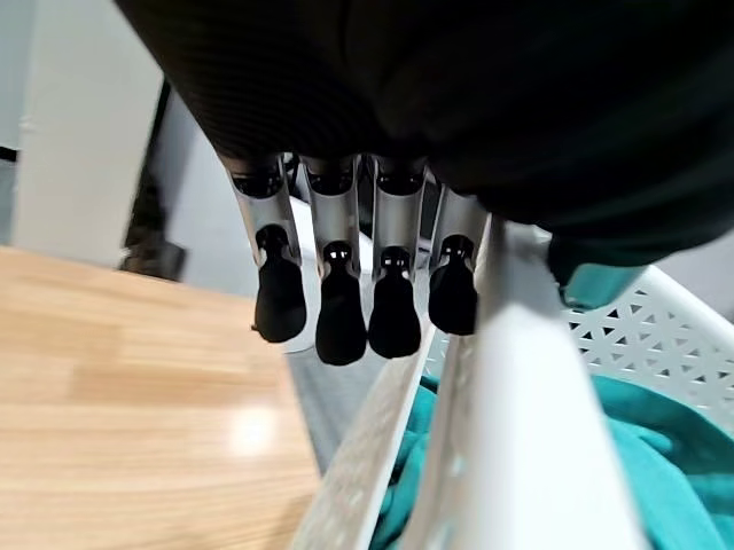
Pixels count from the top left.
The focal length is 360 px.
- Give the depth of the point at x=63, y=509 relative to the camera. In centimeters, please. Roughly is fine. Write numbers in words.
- twenty-five centimetres
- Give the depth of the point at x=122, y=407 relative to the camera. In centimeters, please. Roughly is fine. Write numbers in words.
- thirty-three centimetres
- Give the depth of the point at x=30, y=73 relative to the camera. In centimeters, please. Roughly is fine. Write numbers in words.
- thirty-one centimetres
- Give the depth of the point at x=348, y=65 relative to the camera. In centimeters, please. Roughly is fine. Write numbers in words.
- five centimetres
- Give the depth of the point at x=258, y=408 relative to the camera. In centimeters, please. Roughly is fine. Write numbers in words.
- thirty-nine centimetres
